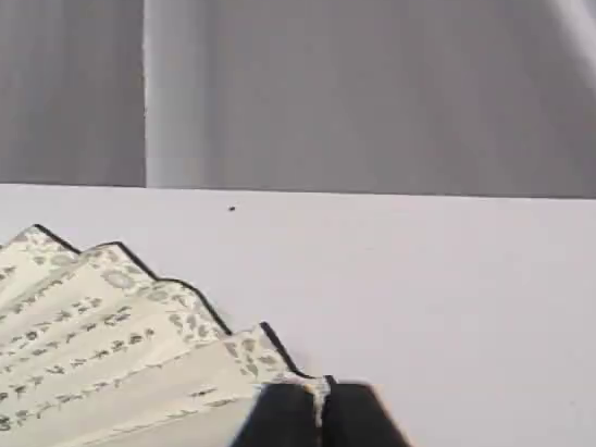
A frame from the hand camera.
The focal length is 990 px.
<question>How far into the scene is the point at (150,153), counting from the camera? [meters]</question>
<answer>Approximately 1.45m</answer>
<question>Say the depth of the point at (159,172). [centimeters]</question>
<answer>Approximately 146cm</answer>
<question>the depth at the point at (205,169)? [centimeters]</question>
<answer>Approximately 146cm</answer>
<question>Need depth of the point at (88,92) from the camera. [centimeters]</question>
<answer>Approximately 142cm</answer>
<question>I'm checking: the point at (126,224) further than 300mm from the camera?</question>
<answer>Yes</answer>
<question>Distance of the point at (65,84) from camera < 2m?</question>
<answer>Yes</answer>
